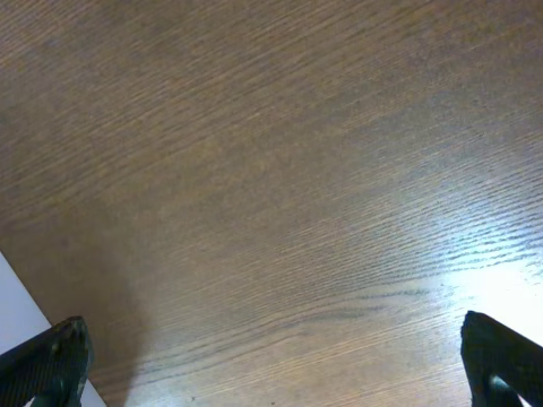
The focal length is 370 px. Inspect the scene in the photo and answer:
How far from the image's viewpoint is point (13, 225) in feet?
0.930

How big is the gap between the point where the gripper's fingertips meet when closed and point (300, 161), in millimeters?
169

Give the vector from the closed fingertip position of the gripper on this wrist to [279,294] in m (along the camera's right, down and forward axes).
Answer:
(0.008, 0.035, 0.187)

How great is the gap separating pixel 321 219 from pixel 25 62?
0.231 m

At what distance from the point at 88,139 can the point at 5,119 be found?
2.51 inches

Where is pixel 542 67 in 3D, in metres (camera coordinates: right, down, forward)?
(0.163, -0.082, 0.221)

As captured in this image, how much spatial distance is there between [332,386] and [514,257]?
0.561 feet

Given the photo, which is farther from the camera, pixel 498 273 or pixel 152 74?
pixel 498 273

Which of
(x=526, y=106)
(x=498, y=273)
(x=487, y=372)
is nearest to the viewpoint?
(x=487, y=372)

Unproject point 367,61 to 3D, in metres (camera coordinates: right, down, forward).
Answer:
(0.059, -0.088, 0.228)

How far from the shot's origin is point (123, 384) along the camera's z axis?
0.321 metres

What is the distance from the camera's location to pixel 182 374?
0.312 meters

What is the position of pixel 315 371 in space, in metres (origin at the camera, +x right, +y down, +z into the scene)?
(0.035, 0.137, 0.300)

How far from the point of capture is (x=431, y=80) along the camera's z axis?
228 millimetres

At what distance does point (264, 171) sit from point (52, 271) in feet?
0.633

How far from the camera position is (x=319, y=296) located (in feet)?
0.917

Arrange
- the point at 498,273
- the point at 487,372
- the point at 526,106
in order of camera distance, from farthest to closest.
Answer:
the point at 498,273 > the point at 526,106 > the point at 487,372

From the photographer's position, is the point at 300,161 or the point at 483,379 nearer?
the point at 483,379

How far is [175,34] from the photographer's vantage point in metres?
0.233

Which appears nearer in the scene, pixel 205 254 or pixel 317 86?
pixel 317 86

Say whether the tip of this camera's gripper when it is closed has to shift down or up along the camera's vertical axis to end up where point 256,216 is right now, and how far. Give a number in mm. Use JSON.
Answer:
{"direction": "up", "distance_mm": 25}

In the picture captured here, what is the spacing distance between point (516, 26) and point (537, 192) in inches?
4.17

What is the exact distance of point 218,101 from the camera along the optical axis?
24.3 cm

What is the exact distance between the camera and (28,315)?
0.949ft

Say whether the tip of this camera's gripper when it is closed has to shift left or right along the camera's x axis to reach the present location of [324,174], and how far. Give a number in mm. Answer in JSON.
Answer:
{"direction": "right", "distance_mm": 37}

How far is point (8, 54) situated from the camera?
0.805 ft

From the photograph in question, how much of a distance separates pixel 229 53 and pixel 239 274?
15.6 cm
